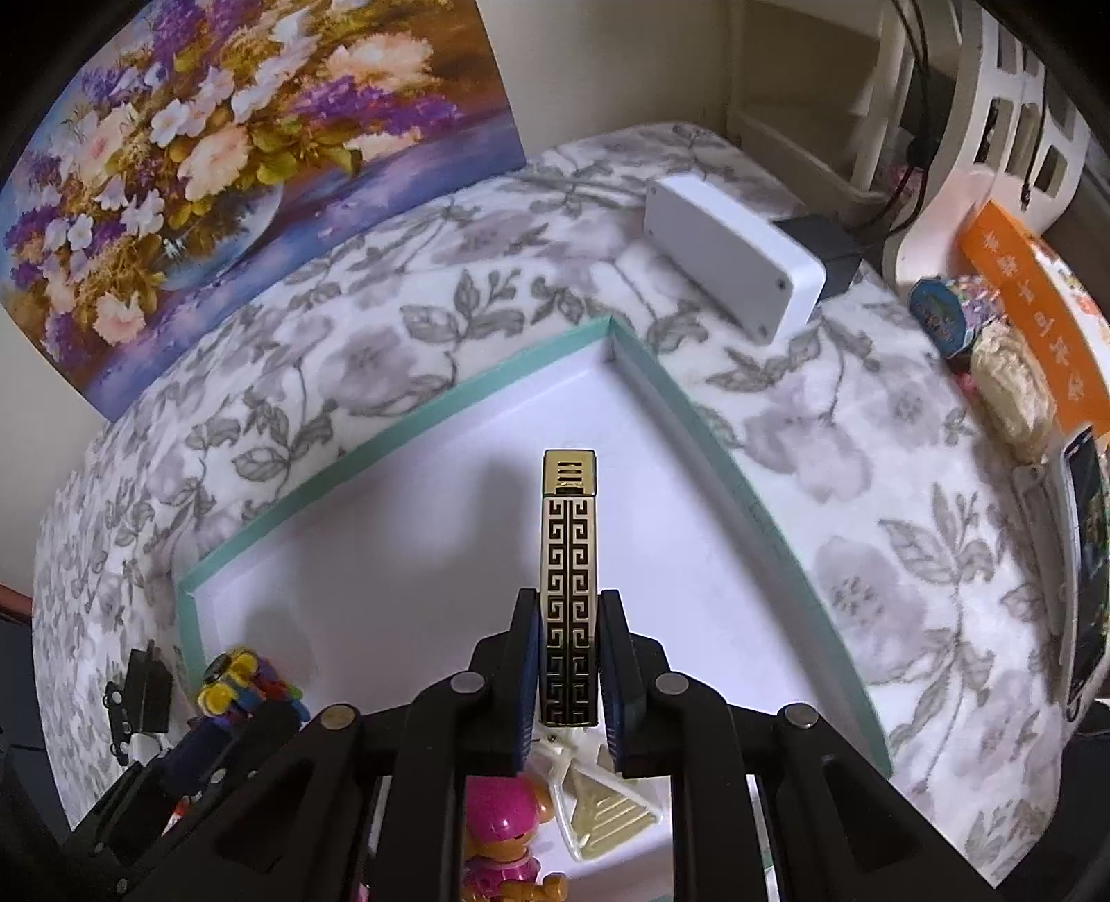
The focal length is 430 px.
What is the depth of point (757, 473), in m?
0.175
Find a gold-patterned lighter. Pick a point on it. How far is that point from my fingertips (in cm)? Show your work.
Where the fingertips would meet: pixel (565, 606), depth ≈ 12.9 cm
Gold-patterned lighter: pixel (568, 568), depth ≈ 11.1 cm
Ahead = object depth - fingertip depth = 11.1 - 12.9 = -1.8 cm
Right of the fingertips ≈ 0.1 cm
Down from the fingertips ≈ -1.6 cm
Straight-line distance = √(ahead² + right² + down²) = √((-1.8)² + 0.1² + (-1.6)²) = 2.4 cm
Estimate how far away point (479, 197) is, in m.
0.280
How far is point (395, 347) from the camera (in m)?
0.231
